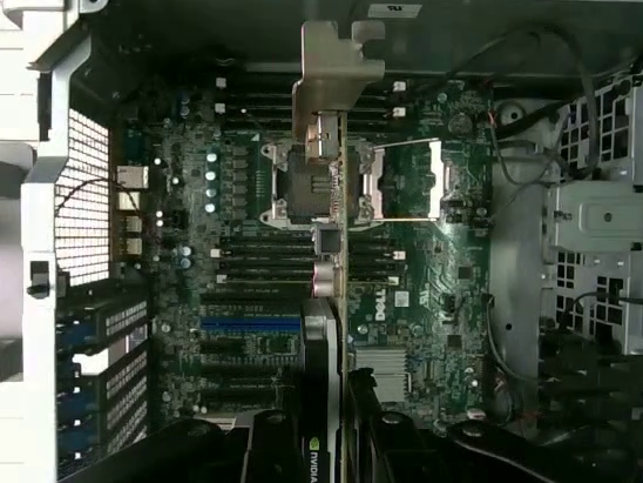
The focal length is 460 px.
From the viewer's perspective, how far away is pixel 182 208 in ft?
1.258

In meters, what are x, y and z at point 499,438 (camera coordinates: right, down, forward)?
(0.038, 0.042, 0.099)

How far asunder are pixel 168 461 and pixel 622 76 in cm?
39.5

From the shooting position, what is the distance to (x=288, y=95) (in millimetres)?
383

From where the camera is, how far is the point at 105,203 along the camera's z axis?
33.5 cm

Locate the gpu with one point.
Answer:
(330, 313)

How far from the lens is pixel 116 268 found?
1.163ft

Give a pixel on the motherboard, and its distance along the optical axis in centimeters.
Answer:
(430, 265), 39.8 centimeters

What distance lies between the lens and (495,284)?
41.4 cm

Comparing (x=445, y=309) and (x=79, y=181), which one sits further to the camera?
(x=445, y=309)

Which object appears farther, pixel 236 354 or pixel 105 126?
pixel 236 354

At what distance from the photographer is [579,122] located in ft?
1.268

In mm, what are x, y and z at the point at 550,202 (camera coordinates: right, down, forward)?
(159, -27, 328)

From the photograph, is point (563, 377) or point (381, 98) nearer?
point (563, 377)

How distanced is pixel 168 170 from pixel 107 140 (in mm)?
56

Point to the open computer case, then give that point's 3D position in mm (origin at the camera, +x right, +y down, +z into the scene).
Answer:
(48,113), at (-149, -70, 245)

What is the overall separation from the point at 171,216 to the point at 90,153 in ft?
0.287

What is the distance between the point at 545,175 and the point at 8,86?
478mm

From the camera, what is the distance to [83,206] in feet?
0.982

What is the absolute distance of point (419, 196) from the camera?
39.6 cm
